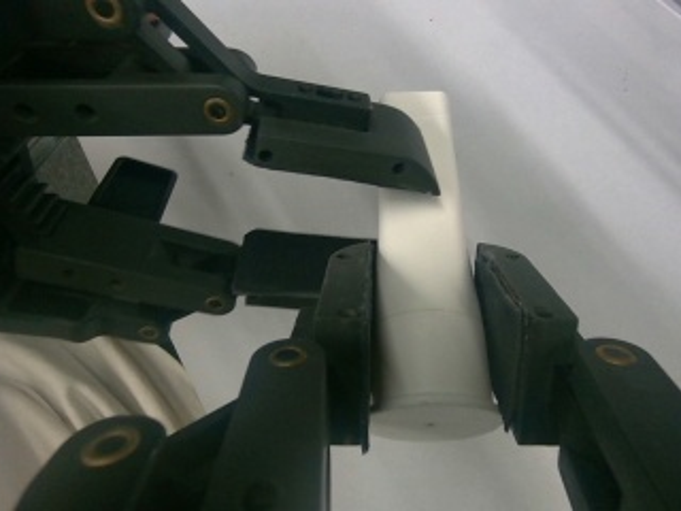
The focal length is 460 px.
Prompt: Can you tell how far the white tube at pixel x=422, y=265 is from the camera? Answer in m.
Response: About 0.082 m from the camera.

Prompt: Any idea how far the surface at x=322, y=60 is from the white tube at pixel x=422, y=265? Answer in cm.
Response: About 16.0 cm.

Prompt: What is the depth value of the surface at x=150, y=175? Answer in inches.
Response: 5.6 in or so.

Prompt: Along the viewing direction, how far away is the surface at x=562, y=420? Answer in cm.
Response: It's roughly 6.6 cm from the lens.

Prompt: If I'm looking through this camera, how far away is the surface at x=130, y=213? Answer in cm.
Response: 13.3 cm.

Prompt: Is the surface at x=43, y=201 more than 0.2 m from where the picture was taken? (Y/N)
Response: N

